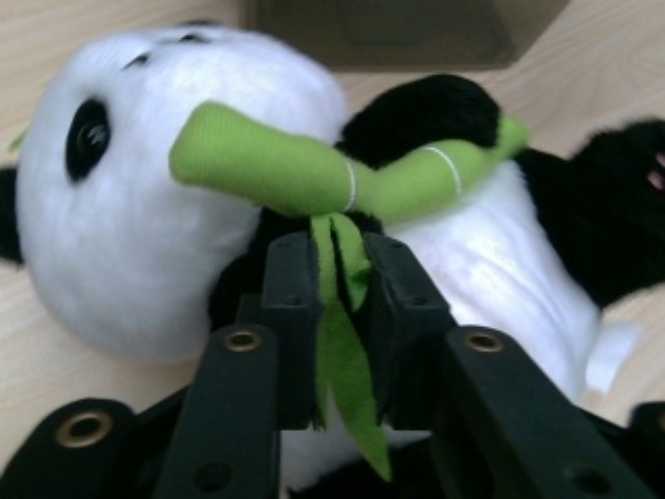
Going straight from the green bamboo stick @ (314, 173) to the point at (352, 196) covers 0.012 m.
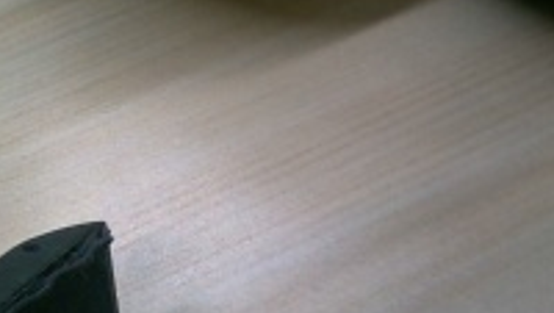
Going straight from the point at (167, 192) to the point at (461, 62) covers 0.064 m.
